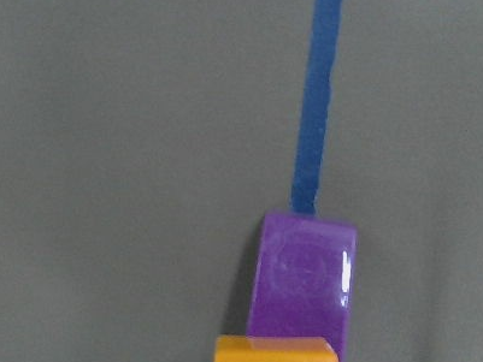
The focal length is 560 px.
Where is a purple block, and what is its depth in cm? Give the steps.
Pixel: (305, 269)
Edges: (256, 280), (350, 294)
Size in the image = √((350 − 256)² + (294 − 280)²) = 95 px
Physical size ≈ 3.2 cm
Distance = focal length × physical size / size in the image = 560 × 3.2 / 95 = 18.9 cm
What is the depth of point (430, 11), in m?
0.200
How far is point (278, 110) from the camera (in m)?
0.208
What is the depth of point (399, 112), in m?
0.203
